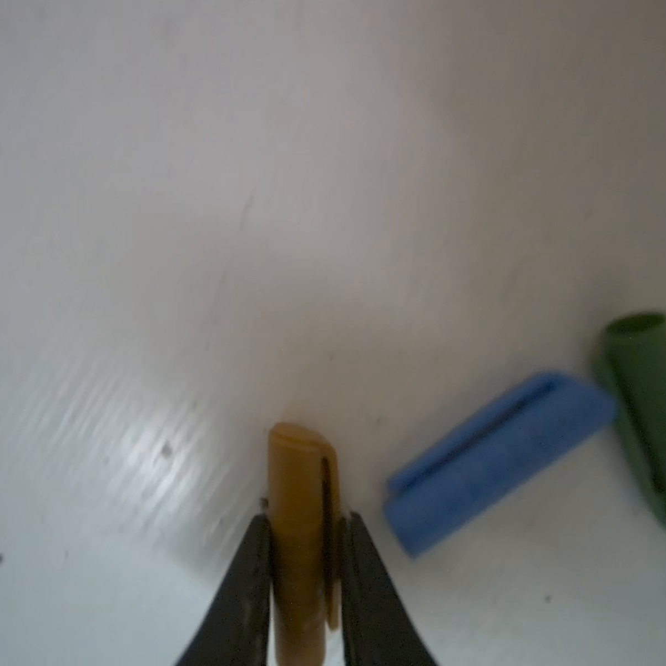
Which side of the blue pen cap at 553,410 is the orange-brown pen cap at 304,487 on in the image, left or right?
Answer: left
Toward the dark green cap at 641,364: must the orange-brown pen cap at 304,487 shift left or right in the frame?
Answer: right
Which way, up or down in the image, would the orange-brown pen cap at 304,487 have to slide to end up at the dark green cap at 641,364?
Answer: up
